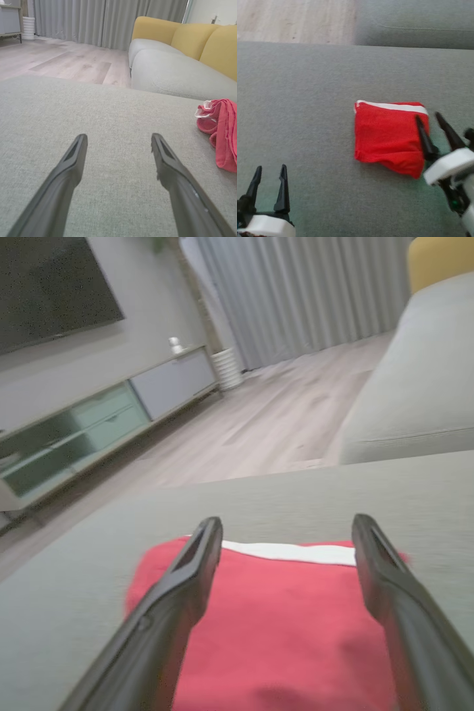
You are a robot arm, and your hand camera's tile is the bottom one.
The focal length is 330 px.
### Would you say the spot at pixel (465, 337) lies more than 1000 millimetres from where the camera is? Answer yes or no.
No.

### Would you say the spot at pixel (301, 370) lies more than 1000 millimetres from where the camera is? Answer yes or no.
Yes.

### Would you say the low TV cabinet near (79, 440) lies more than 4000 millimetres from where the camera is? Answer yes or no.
No.

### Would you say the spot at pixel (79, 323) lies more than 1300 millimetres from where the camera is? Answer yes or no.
Yes.

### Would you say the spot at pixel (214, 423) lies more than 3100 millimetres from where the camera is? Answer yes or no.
No.

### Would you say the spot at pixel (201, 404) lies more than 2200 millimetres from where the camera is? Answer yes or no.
Yes.

